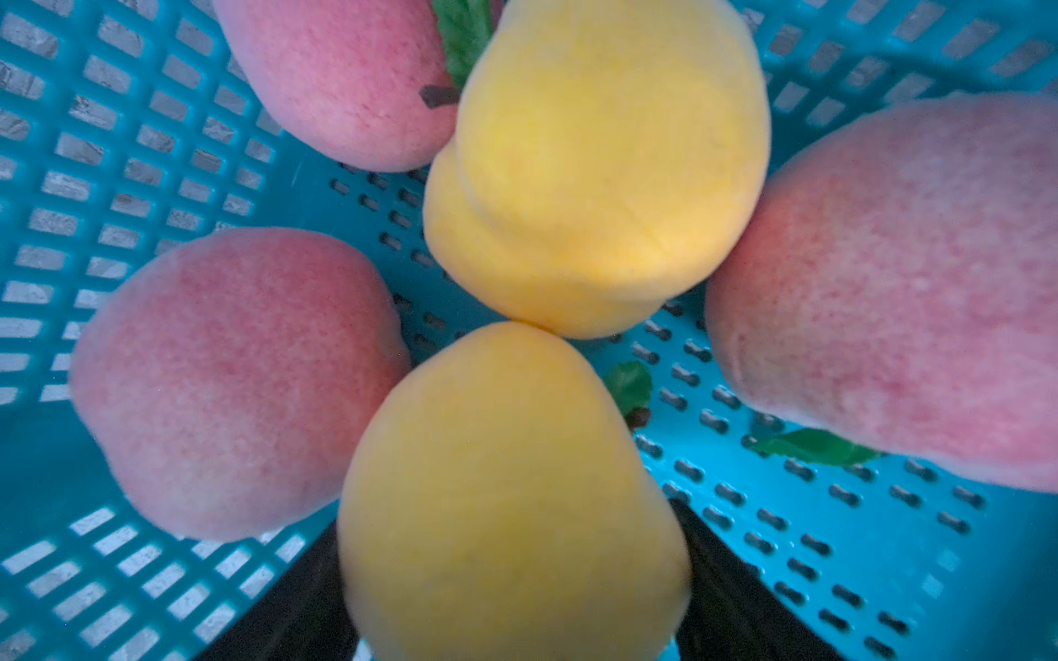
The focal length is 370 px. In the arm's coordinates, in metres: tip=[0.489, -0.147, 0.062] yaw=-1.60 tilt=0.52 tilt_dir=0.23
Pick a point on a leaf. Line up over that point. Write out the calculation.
Leaf: at (460, 31)
Going straight down, the gripper lands at: (521, 522)
Gap right in the picture: about -0.009 m
Gap up in the picture: about 0.105 m
Picture right, in the arm's axes = (cos(yaw), sin(yaw)) = (cos(-1.60), sin(-1.60)) = (-0.029, -1.000)
Picture up, in the arm's axes = (-sin(yaw), cos(yaw)) = (1.000, -0.029)
Move = gap right * picture right + gap up * picture up = -0.009 * (-0.029, -1.000) + 0.105 * (1.000, -0.029) = (0.105, 0.006) m
Goal = tip + move = (0.489, -0.147) + (0.105, 0.006) = (0.594, -0.141) m
Distance to move = sqrt(0.105^2 + 0.006^2) = 0.105 m
Lined up before the move (within 0.02 m)? 0.105 >= 0.02, so no
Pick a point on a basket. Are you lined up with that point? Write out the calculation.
Basket: at (905, 556)
Going straight down, the gripper lands at: (521, 522)
Gap right in the picture: about 0.118 m
Gap up in the picture: about -0.022 m
Picture right, in the arm's axes = (cos(yaw), sin(yaw)) = (cos(-1.60), sin(-1.60)) = (-0.029, -1.000)
Picture up, in the arm's axes = (-sin(yaw), cos(yaw)) = (1.000, -0.029)
Move = gap right * picture right + gap up * picture up = 0.118 * (-0.029, -1.000) + (-0.022) * (1.000, -0.029) = (-0.025, -0.117) m
Goal = tip + move = (0.489, -0.147) + (-0.025, -0.117) = (0.464, -0.264) m
Distance to move = sqrt((-0.025)^2 + (-0.117)^2) = 0.120 m
Lined up (within 0.02 m)? 0.120 >= 0.02, so no
